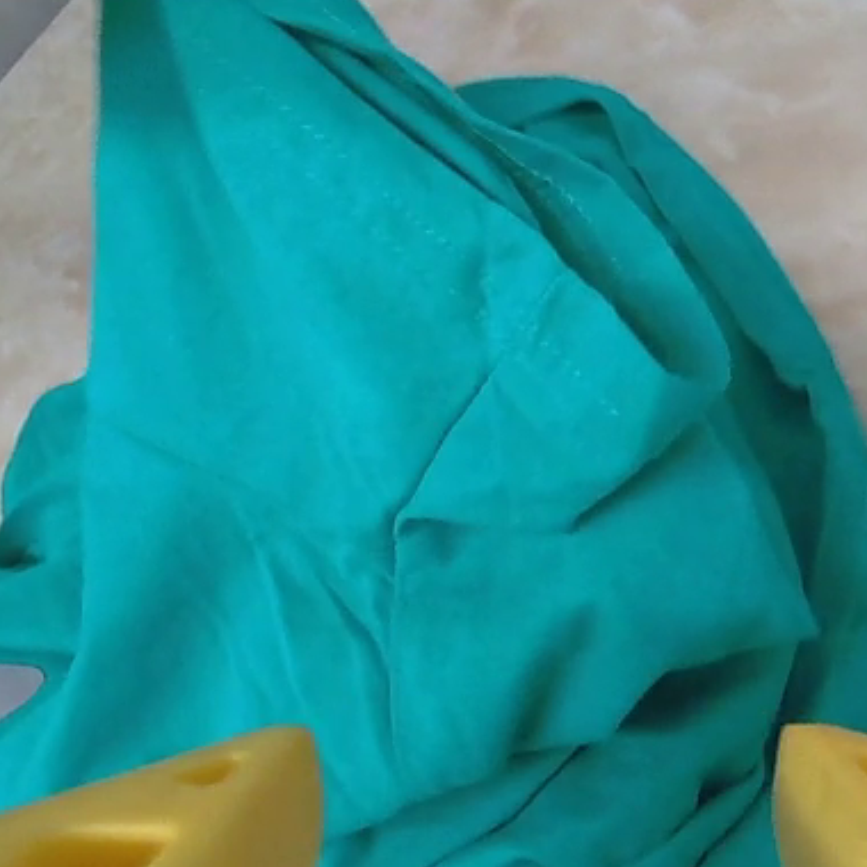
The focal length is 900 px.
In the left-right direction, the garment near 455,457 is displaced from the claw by 16 mm left.
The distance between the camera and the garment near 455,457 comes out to 159 mm.
